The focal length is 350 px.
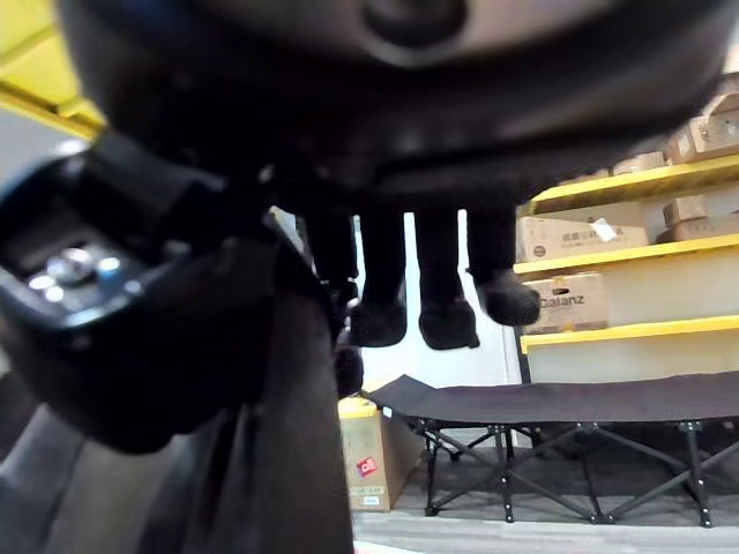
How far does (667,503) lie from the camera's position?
1.297 m

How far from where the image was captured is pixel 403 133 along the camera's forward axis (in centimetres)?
5.1

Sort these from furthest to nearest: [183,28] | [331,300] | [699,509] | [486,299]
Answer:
[699,509] > [486,299] > [331,300] > [183,28]

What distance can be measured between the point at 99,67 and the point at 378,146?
1.53 inches

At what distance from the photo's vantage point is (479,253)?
0.351 ft

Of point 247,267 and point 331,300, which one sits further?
point 331,300

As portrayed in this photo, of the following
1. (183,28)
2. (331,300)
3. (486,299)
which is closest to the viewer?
(183,28)

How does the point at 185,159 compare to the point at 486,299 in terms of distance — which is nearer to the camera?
the point at 185,159

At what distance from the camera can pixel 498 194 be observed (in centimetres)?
6.7

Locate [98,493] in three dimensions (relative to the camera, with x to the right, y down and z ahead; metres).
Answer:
(-0.042, 0.031, 0.051)

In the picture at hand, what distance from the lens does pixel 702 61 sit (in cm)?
4.6

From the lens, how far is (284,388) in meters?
0.057

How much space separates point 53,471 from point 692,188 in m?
1.914

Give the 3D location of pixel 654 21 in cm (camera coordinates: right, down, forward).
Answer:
(3.4, -3.2, 4.2)

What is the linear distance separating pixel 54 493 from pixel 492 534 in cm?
159.2

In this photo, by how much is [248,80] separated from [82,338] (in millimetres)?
40

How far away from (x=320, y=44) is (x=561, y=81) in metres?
0.032

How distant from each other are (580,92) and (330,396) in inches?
2.38

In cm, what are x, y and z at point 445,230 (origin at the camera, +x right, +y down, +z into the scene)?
(1.9, -1.6, 10.1)

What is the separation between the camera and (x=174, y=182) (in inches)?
2.07

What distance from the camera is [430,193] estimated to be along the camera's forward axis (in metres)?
0.065

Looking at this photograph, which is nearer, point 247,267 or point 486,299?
point 247,267

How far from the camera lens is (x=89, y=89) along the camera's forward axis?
0.163 ft
